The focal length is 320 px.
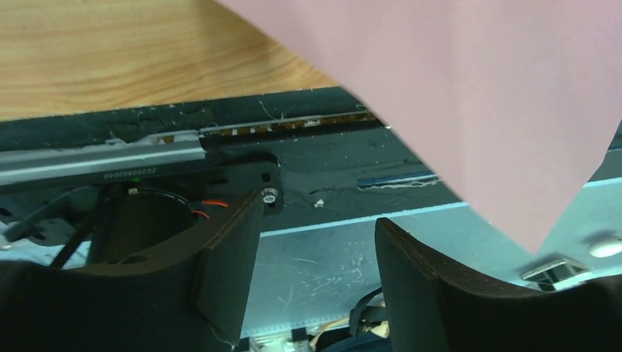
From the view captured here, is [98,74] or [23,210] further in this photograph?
[23,210]

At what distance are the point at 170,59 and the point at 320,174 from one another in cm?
13.6

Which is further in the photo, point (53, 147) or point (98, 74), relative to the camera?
point (53, 147)

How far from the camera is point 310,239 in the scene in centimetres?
33.6

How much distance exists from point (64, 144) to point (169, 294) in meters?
0.198

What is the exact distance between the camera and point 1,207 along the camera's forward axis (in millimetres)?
216

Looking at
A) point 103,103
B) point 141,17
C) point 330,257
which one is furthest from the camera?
point 330,257

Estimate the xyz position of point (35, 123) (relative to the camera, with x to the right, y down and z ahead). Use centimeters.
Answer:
(-16.6, -3.3, 18.4)

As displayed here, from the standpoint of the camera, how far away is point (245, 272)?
12.2 cm

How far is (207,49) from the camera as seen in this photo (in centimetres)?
16.1

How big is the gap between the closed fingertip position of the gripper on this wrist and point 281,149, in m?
0.092

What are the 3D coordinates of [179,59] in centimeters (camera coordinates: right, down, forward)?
(-7.1, -6.2, 16.3)

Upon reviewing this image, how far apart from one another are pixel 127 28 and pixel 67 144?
104mm

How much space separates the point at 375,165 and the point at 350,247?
14.1 centimetres

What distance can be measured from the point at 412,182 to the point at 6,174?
0.299m

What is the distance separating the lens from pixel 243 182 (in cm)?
24.2

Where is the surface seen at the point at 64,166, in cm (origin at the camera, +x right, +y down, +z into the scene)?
(-16.6, -0.8, 20.6)

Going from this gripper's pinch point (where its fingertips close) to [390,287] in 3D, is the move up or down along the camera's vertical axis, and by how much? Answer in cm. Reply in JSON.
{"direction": "down", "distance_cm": 2.1}

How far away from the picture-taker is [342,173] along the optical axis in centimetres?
26.0

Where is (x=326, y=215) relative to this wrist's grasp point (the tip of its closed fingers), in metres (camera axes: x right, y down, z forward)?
(0.010, 0.017, 0.155)

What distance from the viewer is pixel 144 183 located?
21.6 centimetres

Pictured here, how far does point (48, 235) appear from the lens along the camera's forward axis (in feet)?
0.819

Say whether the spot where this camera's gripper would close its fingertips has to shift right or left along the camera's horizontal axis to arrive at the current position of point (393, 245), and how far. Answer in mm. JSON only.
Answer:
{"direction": "right", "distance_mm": 27}

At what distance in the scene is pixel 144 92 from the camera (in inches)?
6.80

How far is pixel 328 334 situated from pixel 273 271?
1.219ft

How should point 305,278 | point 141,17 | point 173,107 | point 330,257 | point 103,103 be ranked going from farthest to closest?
point 305,278, point 330,257, point 173,107, point 103,103, point 141,17

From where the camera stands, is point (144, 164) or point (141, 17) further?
point (144, 164)
